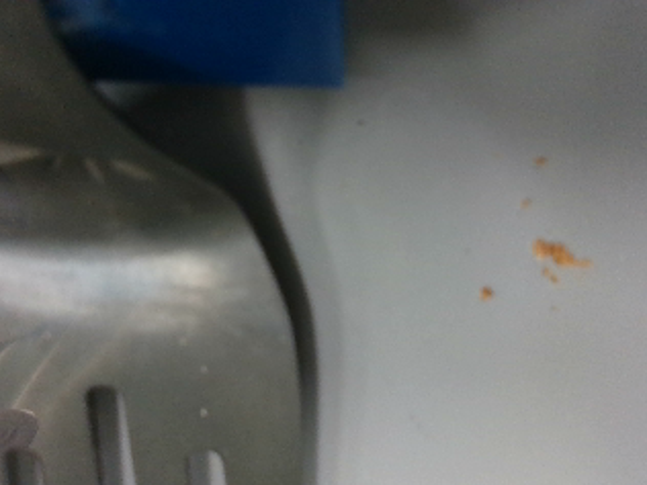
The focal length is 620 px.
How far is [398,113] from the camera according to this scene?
0.065 metres

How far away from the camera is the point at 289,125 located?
2.59 inches

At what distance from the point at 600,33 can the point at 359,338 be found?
0.134 feet

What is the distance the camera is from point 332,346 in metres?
0.072

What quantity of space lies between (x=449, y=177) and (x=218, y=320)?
0.104 feet

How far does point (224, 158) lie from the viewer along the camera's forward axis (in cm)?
6.8

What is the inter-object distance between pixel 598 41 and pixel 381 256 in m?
0.031

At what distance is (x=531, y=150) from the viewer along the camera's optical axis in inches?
2.58

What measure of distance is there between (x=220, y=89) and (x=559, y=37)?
0.114ft

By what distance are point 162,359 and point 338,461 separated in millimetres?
25

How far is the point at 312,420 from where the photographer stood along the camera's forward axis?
76mm

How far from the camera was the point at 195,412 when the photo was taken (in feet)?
0.254

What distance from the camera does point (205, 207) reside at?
7.2 centimetres

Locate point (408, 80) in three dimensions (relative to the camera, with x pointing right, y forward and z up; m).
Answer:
(0.009, 0.064, 0.017)

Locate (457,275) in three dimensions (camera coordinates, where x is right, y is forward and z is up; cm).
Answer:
(1.5, 6.9, -0.4)

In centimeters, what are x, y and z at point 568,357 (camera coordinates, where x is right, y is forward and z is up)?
(2.8, 7.2, -1.3)

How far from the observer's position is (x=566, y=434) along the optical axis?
0.074 metres
